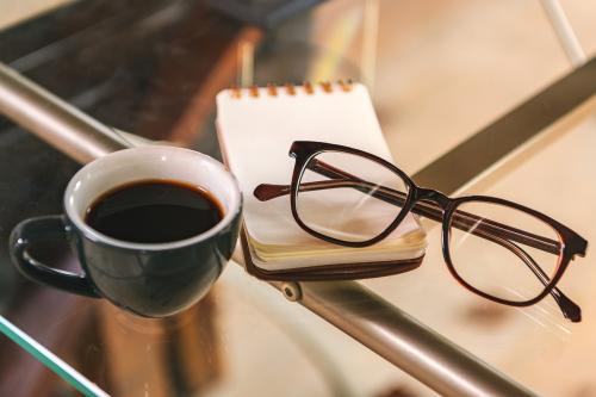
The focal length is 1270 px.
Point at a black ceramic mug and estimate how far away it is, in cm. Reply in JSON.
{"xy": [129, 260], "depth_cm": 52.0}
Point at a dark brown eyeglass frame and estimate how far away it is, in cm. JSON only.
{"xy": [435, 212], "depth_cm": 60.3}
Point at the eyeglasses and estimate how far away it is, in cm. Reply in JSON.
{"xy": [469, 224], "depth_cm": 59.7}
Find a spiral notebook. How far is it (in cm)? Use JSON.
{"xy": [272, 163], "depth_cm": 61.9}
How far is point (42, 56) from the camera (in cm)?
76.3
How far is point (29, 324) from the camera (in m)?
0.596
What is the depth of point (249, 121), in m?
0.644
